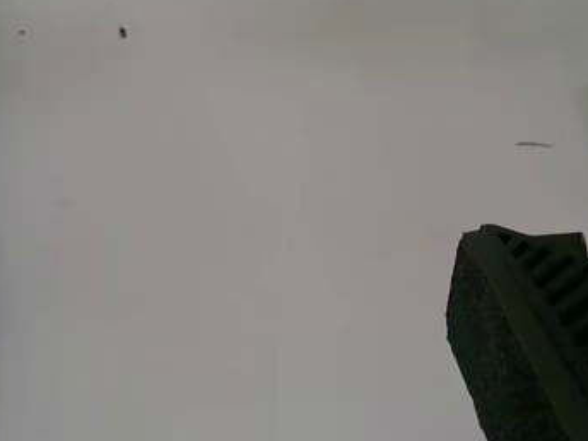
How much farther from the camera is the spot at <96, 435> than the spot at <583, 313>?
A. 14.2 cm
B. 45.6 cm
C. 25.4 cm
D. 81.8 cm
C
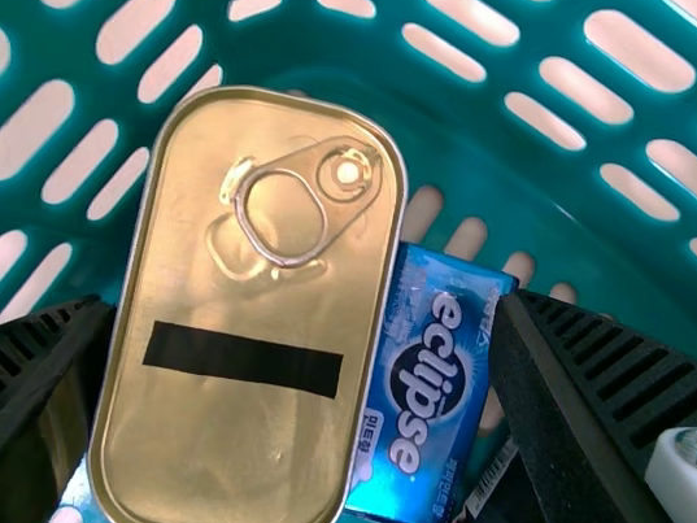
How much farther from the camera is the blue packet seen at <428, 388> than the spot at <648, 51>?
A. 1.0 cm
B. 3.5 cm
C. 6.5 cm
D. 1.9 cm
B
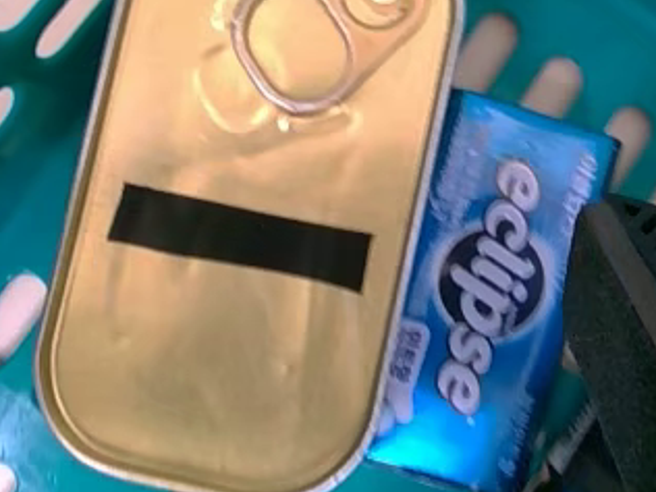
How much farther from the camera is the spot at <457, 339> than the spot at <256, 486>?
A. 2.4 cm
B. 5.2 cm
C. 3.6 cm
A
